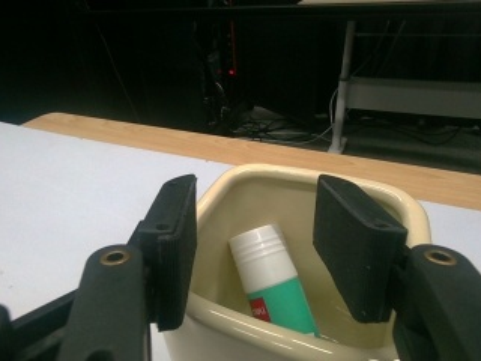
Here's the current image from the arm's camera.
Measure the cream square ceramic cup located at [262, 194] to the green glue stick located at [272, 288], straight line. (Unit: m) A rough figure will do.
0.04 m
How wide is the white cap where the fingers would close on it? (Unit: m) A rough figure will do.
0.02 m
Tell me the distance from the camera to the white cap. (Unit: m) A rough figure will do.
0.14 m
